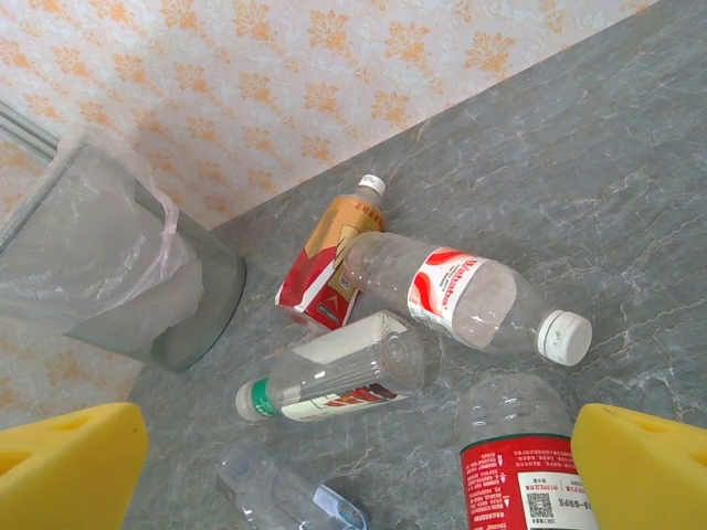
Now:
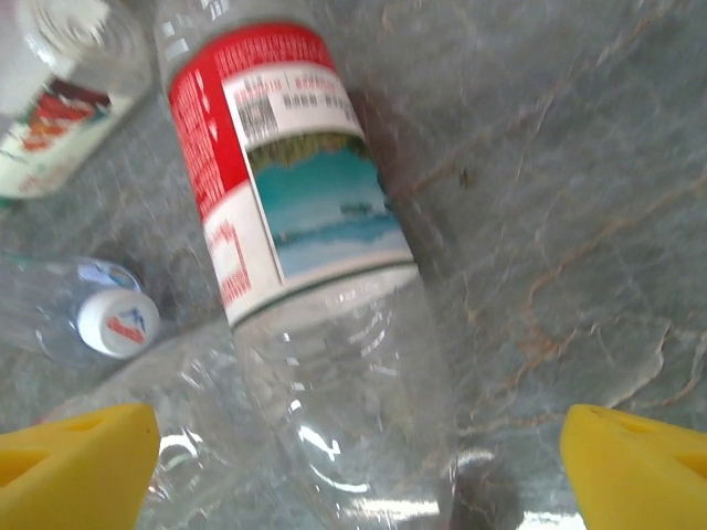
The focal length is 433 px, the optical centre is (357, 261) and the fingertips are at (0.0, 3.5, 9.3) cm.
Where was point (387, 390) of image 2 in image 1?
out of view
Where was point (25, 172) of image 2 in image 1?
[314, 413]
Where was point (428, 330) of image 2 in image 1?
out of view
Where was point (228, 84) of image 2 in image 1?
[521, 475]
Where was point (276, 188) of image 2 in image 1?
out of view
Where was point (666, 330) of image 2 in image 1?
out of view
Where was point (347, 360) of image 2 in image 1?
out of view
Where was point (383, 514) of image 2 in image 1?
out of view
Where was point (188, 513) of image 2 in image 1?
out of view
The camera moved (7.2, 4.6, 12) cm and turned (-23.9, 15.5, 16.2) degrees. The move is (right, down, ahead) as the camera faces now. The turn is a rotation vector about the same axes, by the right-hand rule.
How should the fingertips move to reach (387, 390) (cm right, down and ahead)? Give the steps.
In image 1: out of view, so can't triangulate
Estimated depth ≈ 13.6 cm
Right of the camera = (x - centre x) · depth / focal length = (387 - 357) · 13.6 / 433 = 0.9 cm
Down from the camera = (y - centre y) · depth / focal length = (390 - 261) · 13.6 / 433 = 4.1 cm
Offset = (right, down, depth) - fingertips = (0.9, 4.1, 13.6) - (0.0, 3.5, 9.3) = (0.9, 0.6, 4.3) cm
Would the fingertips close on that exact spot? no
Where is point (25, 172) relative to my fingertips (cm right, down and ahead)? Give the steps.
In image 1: (314, 413)
Lens distortion: small
Corrected for the turn = (314, 413) rotated by (23.9, -15.5, -16.2) degrees = (215, 253)
Parallax in x = 215 - 25 = 190 px
Pixels from centre = 215 - 357 = -142 px
Depth = (focal length · move right - pixels from centre · move ahead) / parallax = (433 · 7.2 - (-142) · 12) / 190 = (3117.6 - (-1704)) / 190 = 4821.6 / 190 = 25.4 cm
Right of the camera ≈ -19.7 cm
Down from the camera ≈ -5.3 cm
Offset = (right, down, depth) - fingertips = (-19.7, -5.3, 25.4) - (0.0, 3.5, 9.3) = (-19.7, -8.8, 16.1) cm
Would the fingertips close on that exact spot? no
